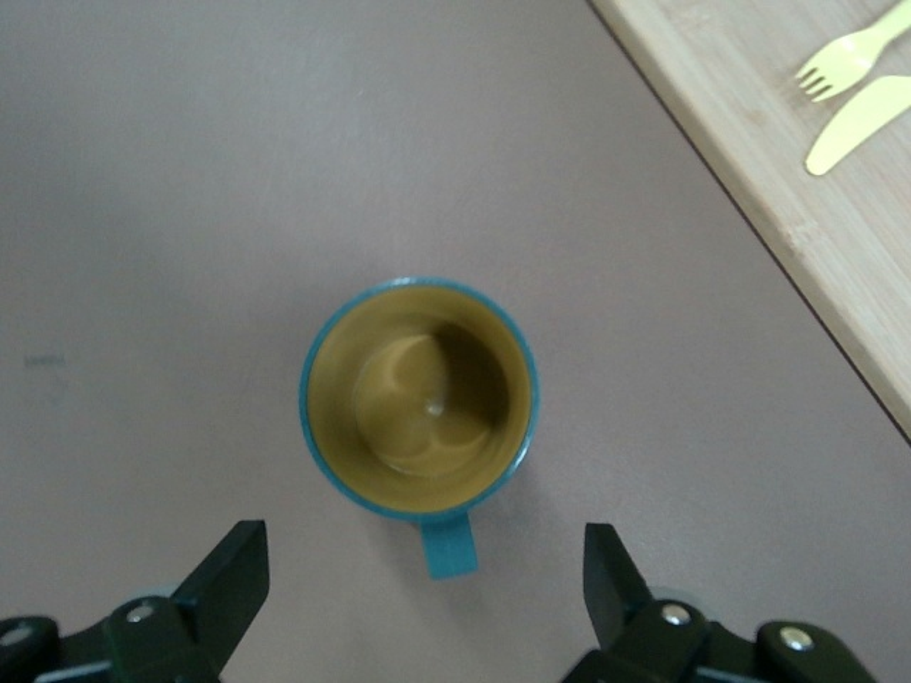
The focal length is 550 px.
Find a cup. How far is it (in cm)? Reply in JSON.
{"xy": [419, 377], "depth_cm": 28.2}
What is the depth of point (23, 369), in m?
0.278
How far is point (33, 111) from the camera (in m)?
0.299
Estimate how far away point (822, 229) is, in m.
0.288
